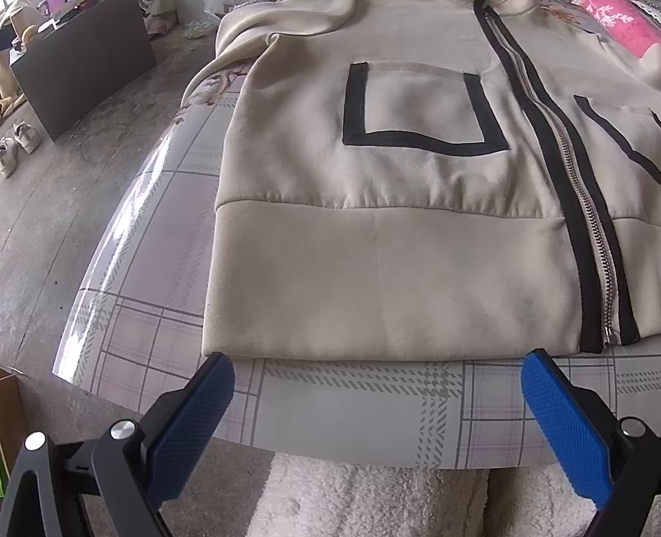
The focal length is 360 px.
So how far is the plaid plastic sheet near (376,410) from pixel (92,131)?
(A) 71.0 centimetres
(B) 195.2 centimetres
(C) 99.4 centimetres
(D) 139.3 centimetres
(D) 139.3 centimetres

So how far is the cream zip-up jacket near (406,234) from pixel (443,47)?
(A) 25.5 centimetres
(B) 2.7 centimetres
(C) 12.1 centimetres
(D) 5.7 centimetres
(A) 25.5 centimetres

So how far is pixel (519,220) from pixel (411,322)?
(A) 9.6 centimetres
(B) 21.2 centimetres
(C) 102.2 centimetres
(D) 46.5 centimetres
(A) 9.6 centimetres

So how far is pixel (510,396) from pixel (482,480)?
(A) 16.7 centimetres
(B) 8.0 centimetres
(B) 8.0 centimetres

